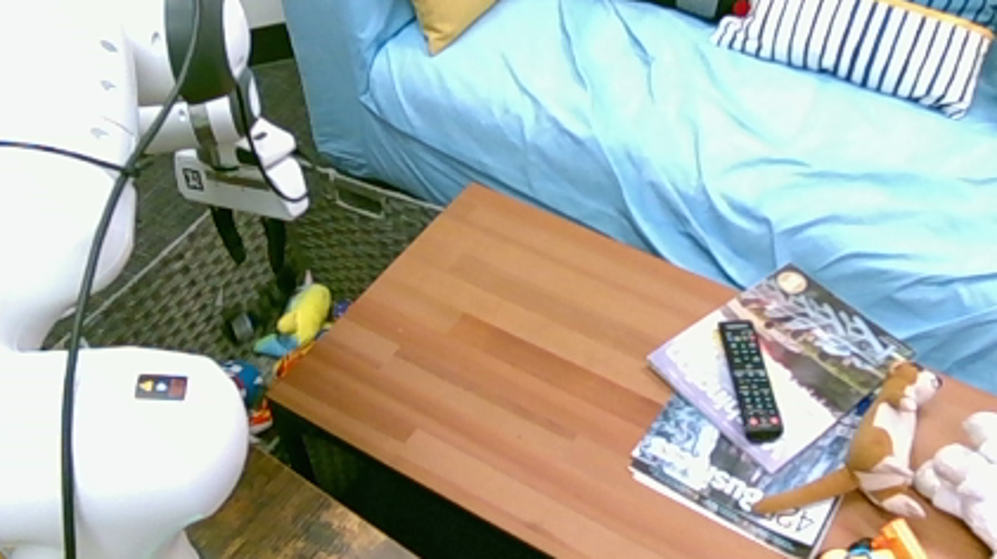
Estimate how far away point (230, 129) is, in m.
1.114
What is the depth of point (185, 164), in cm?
129.2
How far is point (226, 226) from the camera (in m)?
1.331
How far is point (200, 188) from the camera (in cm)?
130.4
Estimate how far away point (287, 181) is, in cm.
123.1
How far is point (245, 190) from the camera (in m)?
1.265
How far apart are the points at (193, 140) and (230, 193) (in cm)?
17.4
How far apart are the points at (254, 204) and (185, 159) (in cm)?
11.4
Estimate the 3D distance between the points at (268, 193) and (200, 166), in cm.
11.2
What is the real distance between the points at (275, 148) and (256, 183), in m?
0.063
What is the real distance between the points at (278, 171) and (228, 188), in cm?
9.8
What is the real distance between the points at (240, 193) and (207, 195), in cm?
6.3
